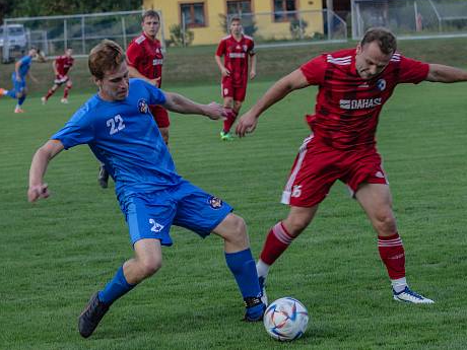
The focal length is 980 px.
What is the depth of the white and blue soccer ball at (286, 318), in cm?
557.8
